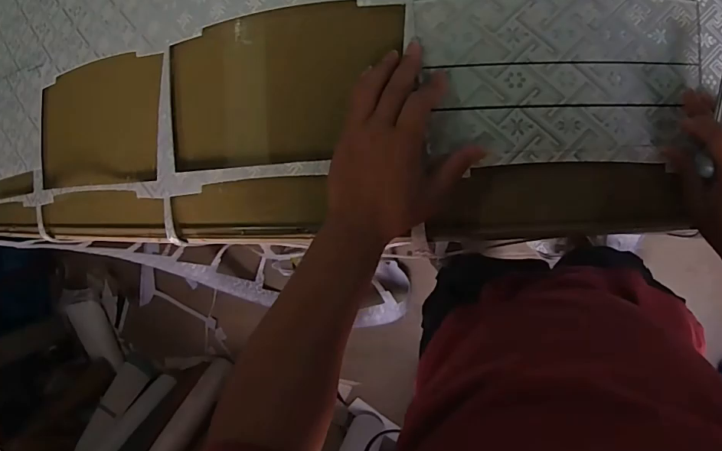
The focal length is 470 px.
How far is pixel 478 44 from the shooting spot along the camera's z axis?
38.2 centimetres

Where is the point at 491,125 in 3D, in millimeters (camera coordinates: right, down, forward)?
(111, -87, 389)

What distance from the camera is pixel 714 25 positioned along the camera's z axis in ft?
1.033

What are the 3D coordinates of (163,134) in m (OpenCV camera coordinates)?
(-0.227, -0.094, 0.489)

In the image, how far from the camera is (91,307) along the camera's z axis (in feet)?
5.805

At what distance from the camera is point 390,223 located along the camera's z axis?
1.259 feet

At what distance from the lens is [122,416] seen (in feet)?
4.674

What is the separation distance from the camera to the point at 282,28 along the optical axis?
437mm

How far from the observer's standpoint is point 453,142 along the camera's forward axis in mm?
396

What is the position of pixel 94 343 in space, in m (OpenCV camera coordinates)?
(-1.168, 0.506, 1.736)

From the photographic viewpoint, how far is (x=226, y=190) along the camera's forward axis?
1.567 ft

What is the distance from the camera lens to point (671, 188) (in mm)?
349
